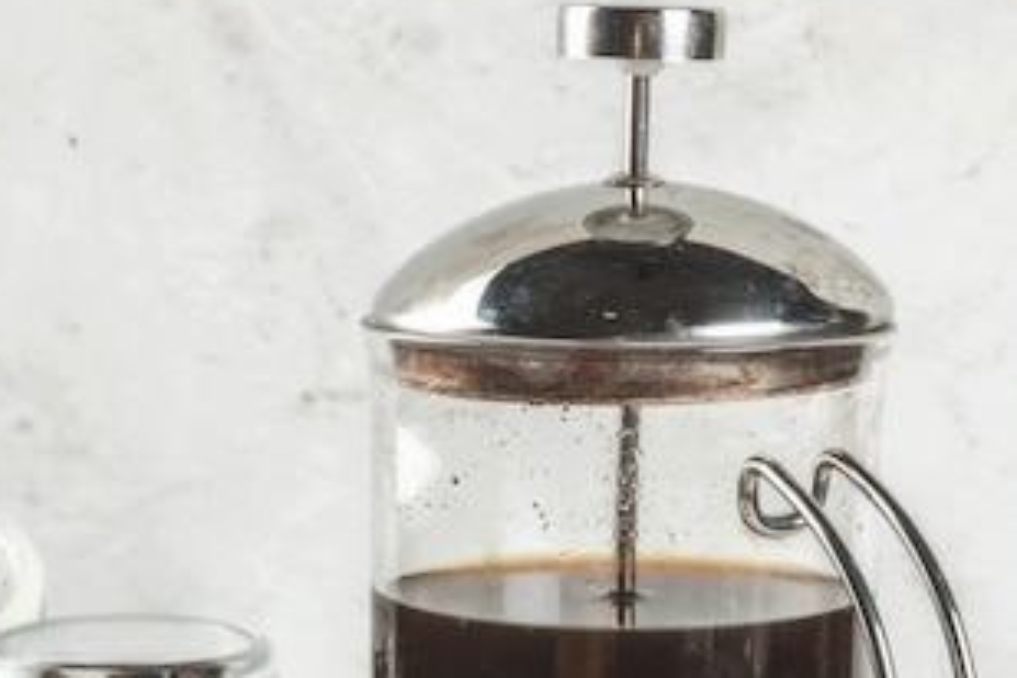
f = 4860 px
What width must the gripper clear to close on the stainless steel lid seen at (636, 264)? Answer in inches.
3.5 in.
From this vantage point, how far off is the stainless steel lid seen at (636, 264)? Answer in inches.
36.0 in.
